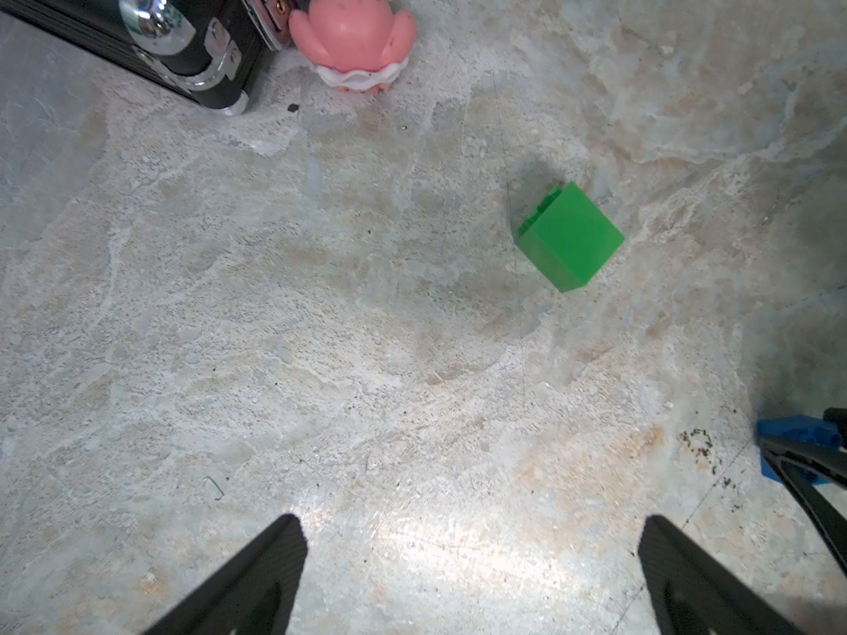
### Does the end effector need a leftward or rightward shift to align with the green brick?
right

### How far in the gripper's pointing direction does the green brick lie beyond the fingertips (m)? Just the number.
0.112

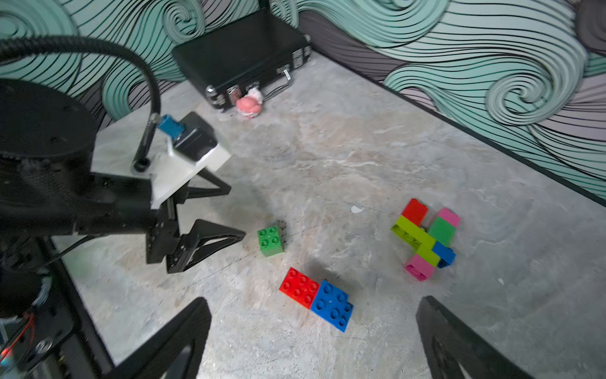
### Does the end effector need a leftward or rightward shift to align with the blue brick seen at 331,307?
right

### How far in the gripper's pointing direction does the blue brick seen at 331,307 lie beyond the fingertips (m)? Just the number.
0.098

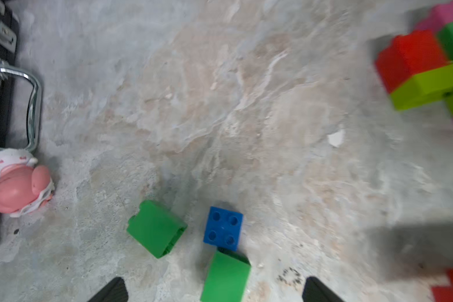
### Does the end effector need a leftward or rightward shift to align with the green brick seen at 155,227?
left

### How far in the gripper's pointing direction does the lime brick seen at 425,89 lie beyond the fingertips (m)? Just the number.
0.127

